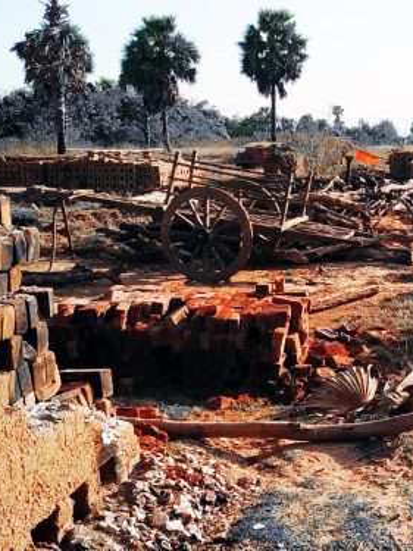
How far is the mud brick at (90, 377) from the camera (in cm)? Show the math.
Edge pixels: (61, 380), (113, 380)
Real size: about 34.6 cm
Apparent size = 113 - 61 = 52 px
Focal length: about 840 px
Depth = focal length * real size / apparent size = 840 * 34.6 / 52 = 558.9 cm
